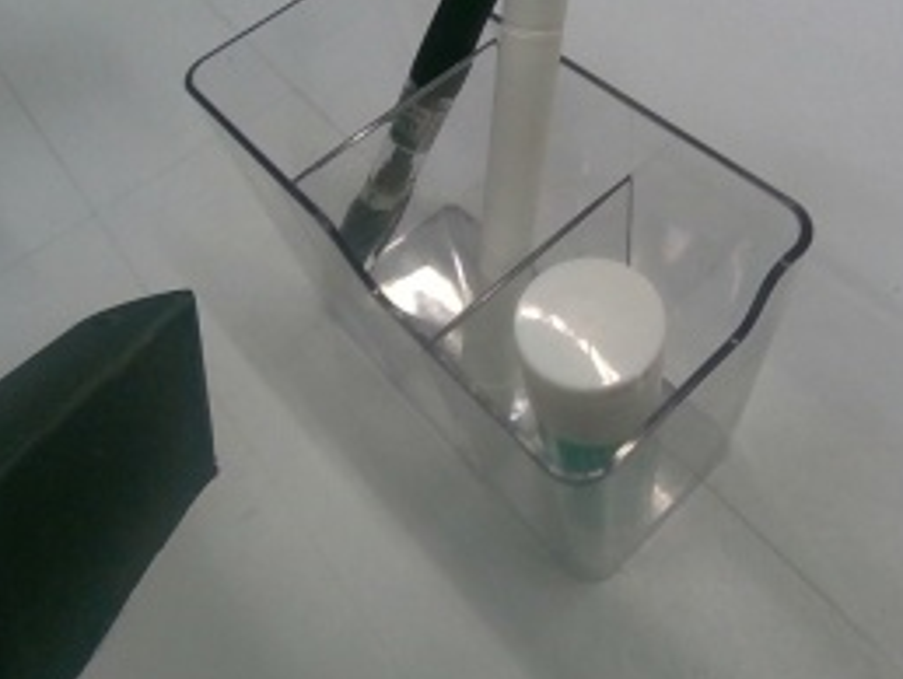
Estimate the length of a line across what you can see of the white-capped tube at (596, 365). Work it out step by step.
True size ≈ 2.3 cm
Opposite edges: (519, 365), (663, 365)
Size in pixels = 663 - 519 = 144 px
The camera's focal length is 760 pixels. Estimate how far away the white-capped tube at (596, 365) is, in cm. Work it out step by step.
Depth = focal length × true size / size in pixels = 760 × 2.3 / 144 = 12.1 cm
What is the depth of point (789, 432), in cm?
21.3
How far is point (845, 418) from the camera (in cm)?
21.3
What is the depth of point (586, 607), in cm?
19.5
